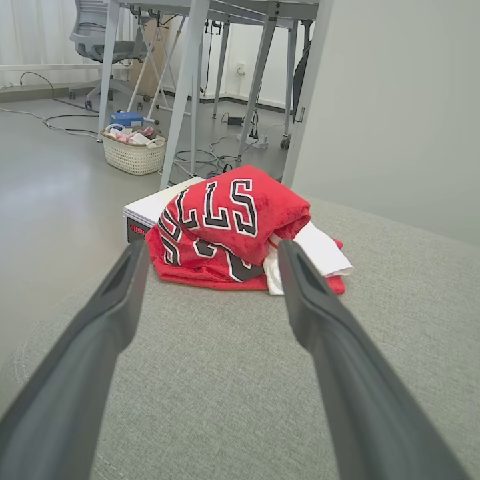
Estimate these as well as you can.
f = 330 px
<question>Hey, can you tell me if the garment at (237, 209) is narrower than 5 centimeters?</question>
<answer>no</answer>
<question>To bring the basket at (139, 159) to the garment at (237, 209), is the motion to the right or to the left in the image?</question>
<answer>right</answer>
<question>With respect to the garment at (237, 209), where is the basket at (139, 159) in depth from the camera: farther or closer?</question>
<answer>farther</answer>
